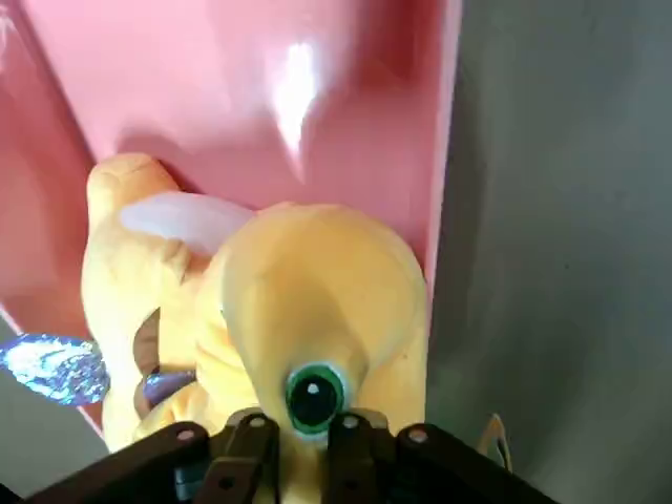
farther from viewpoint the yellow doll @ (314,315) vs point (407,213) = point (407,213)
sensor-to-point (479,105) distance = 223 mm
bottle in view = false
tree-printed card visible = false
